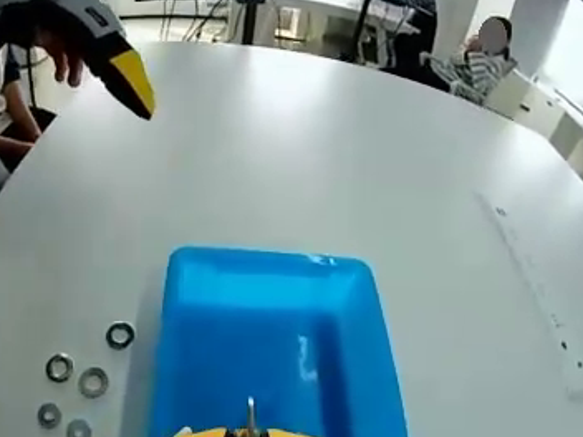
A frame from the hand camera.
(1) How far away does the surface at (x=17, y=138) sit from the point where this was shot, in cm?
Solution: 71.7
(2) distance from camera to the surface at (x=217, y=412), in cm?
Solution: 17.5
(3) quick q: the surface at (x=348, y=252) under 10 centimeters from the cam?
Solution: no
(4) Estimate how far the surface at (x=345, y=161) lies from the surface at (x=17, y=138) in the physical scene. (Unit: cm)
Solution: 86.3
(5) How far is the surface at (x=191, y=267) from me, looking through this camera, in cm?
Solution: 19.4
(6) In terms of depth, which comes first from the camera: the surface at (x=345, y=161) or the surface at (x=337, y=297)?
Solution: surface at (x=337, y=297)
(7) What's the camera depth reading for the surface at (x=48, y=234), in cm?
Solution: 24.1
